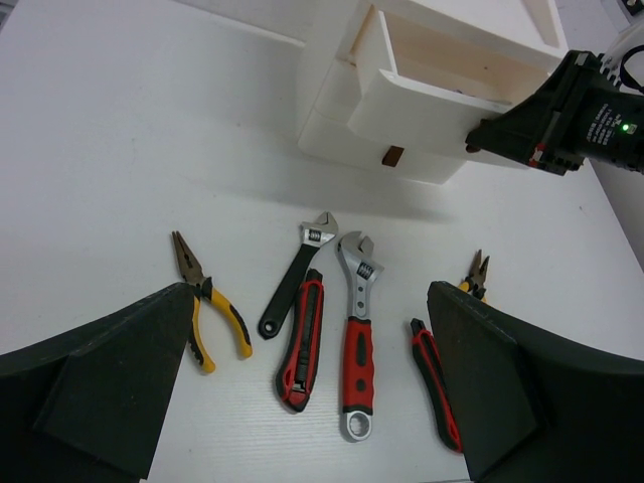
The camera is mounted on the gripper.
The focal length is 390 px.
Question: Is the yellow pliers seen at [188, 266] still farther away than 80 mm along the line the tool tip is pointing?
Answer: Yes.

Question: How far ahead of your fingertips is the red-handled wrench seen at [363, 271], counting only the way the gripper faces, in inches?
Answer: 8.3 in.

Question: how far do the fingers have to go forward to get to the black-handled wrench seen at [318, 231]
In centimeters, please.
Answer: 25.3 cm.

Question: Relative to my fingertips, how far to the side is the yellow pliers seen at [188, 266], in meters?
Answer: Left: 0.141 m.

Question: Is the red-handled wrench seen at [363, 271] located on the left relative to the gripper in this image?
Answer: No.

